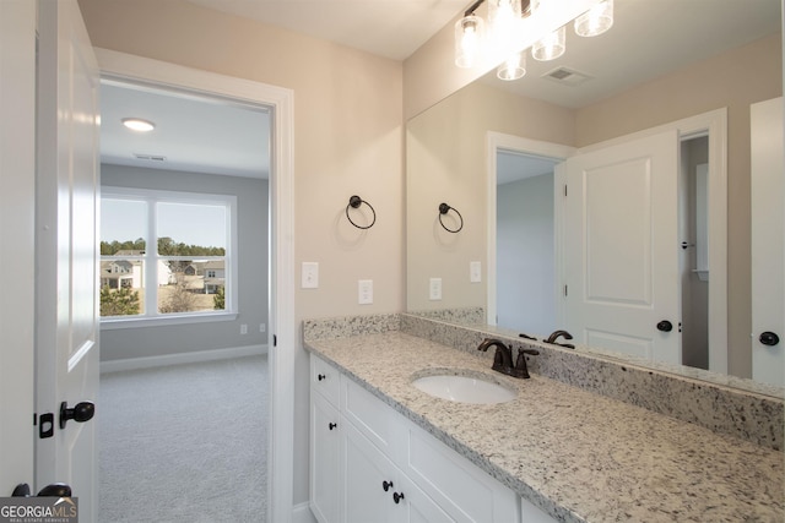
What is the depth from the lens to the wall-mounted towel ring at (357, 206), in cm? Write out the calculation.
Opposite edges: (359, 195), (359, 229)
Physical size across the view ~ 17.6 cm
Size in pixels = 229 - 195 = 34 px
Focal length ~ 370 px
Depth = focal length * physical size / size in pixels = 370 * 17.6 / 34 = 191.5 cm
